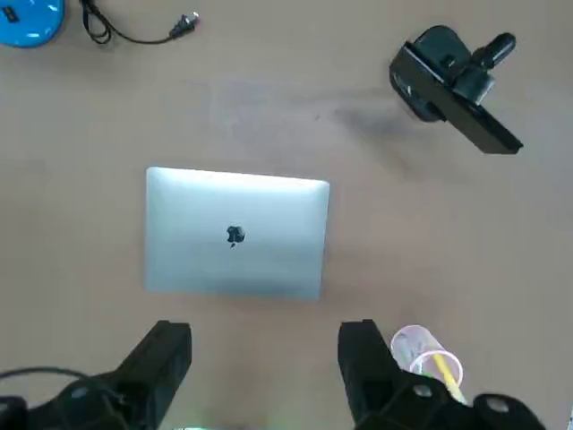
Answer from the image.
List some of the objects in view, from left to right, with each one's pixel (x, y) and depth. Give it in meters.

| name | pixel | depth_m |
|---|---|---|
| silver laptop | [207, 231] | 0.588 |
| clear plastic cup | [413, 348] | 0.597 |
| black clamp | [436, 74] | 0.332 |

